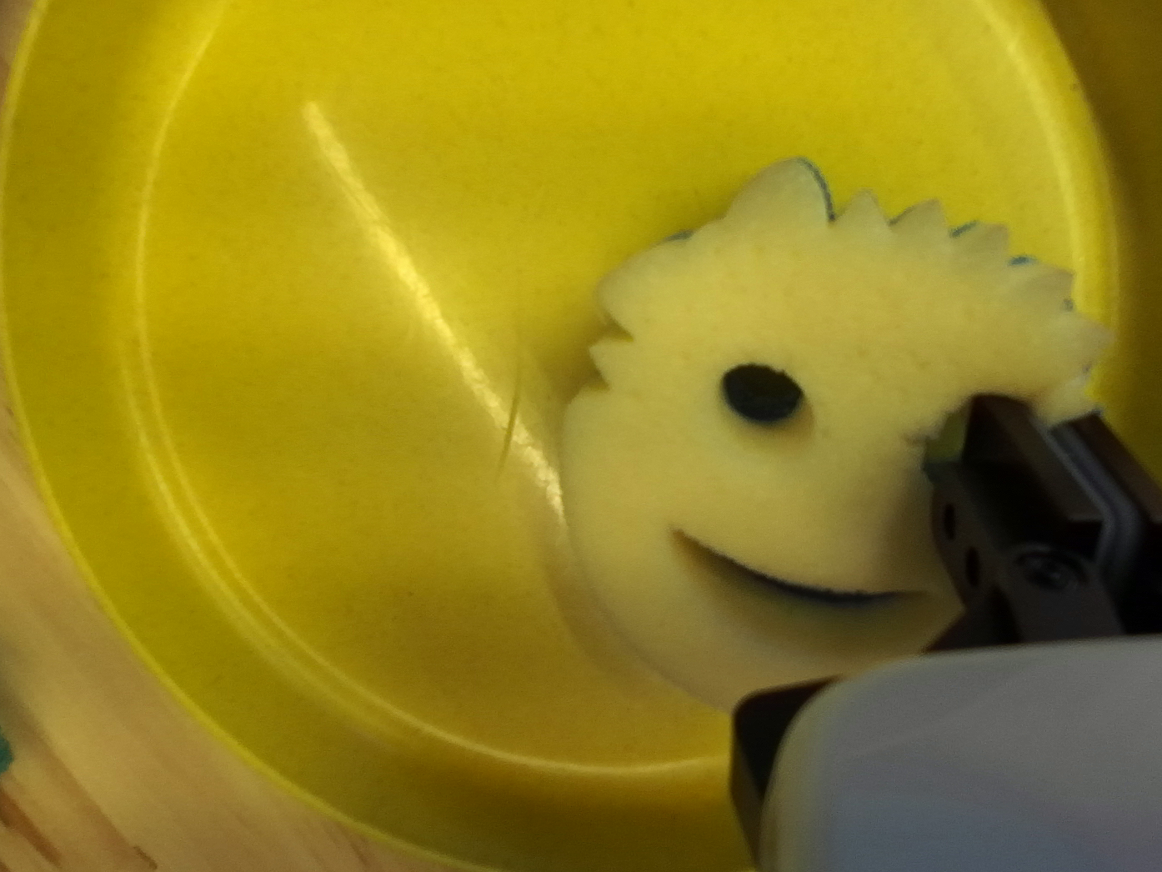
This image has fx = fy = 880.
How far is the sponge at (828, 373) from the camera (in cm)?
15.9
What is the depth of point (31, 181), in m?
0.18
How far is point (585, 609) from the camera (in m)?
0.21
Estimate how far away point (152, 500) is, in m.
0.21
